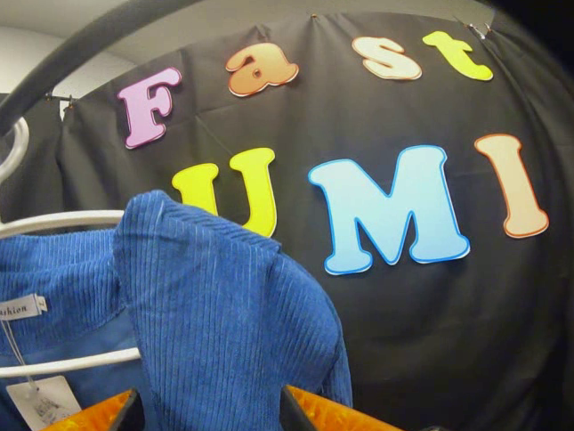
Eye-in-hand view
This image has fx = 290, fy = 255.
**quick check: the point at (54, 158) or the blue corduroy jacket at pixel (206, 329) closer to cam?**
It looks like the blue corduroy jacket at pixel (206, 329) is nearer.

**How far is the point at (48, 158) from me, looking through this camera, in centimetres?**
It's roughly 91.2 centimetres from the lens.

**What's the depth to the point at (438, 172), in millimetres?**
Somewhere near 675 millimetres.

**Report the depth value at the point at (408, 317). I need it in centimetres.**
63.6 centimetres.

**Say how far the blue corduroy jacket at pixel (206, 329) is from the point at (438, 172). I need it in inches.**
About 29.2 inches, straight-line.

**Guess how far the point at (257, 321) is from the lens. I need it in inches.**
Roughly 5.0 inches from the viewpoint.

